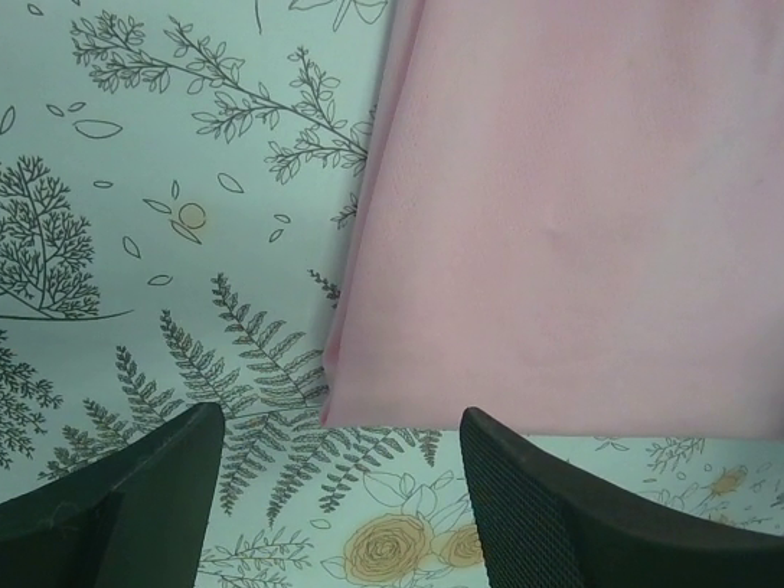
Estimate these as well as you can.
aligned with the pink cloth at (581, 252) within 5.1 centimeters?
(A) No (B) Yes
(A)
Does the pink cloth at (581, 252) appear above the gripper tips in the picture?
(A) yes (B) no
(A)
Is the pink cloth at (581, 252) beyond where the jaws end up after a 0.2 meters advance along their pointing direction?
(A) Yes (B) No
(B)
